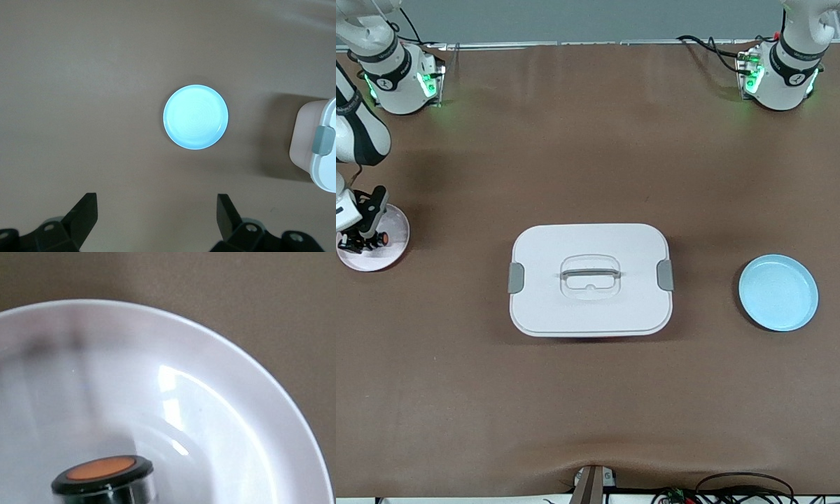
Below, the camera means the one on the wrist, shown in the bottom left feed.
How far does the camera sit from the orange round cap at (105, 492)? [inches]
Approximately 4.7 inches.
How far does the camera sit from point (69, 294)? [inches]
Approximately 5.8 inches.
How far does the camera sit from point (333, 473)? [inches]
Approximately 6.7 inches.
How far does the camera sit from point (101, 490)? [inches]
Approximately 4.7 inches.
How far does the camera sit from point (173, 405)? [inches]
Approximately 6.0 inches.
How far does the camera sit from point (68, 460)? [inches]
Approximately 5.8 inches.
